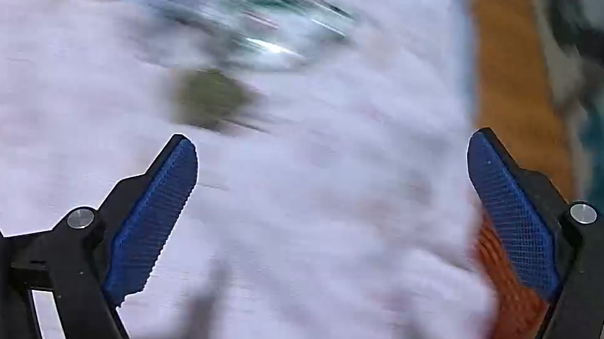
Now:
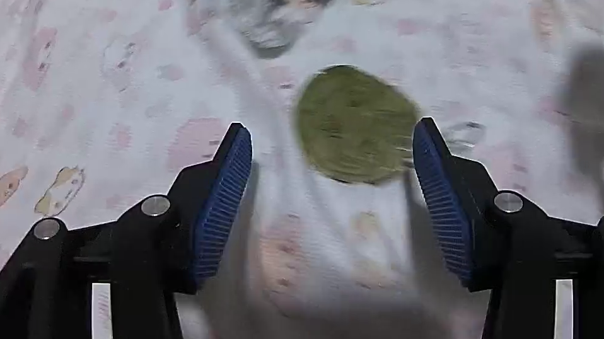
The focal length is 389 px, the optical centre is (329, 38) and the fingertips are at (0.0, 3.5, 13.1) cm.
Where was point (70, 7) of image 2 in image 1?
[43, 24]
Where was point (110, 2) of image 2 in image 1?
[72, 25]
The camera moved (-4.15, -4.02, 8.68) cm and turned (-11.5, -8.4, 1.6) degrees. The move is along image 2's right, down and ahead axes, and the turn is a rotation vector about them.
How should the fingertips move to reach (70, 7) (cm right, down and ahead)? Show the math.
In image 1: (43, 24)
Lens distortion: too large to triangulate
Depth ≈ 19.6 cm
Right of the camera ≈ -15.7 cm
Down from the camera ≈ -1.9 cm
Offset = (right, down, depth) - fingertips = (-15.7, -1.9, 19.6) - (0.0, 3.5, 13.1) = (-15.7, -5.4, 6.5) cm
If I closed now, would that point be between the fingertips? no
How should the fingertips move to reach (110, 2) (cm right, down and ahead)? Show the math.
In image 1: (72, 25)
Lens distortion: too large to triangulate
Depth ≈ 20.1 cm
Right of the camera ≈ -12.8 cm
Down from the camera ≈ -2.1 cm
Offset = (right, down, depth) - fingertips = (-12.8, -2.1, 20.1) - (0.0, 3.5, 13.1) = (-12.8, -5.6, 7.0) cm
If I closed now, would that point be between the fingertips? no
